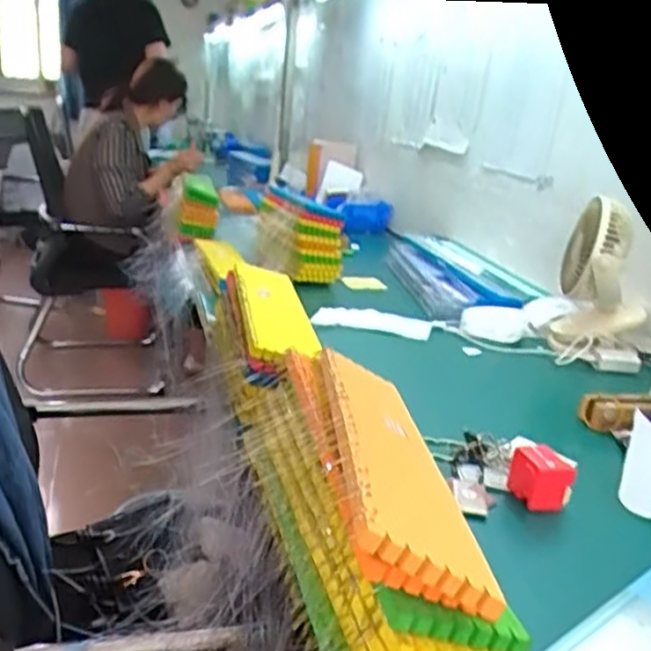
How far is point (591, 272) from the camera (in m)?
0.954
